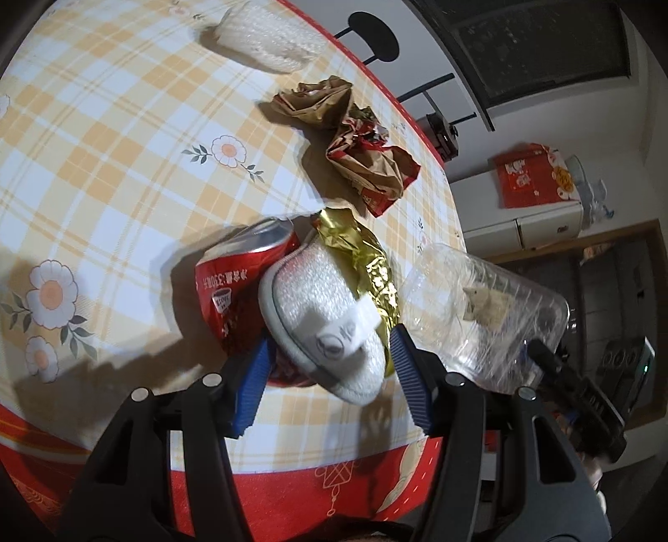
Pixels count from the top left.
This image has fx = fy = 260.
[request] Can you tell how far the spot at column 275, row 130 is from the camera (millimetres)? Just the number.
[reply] 212
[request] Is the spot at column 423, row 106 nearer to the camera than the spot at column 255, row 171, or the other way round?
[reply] spot at column 255, row 171
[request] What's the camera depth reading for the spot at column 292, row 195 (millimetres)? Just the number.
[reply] 216
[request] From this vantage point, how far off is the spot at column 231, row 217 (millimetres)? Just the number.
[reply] 170
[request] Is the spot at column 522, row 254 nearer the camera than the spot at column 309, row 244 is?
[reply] No.
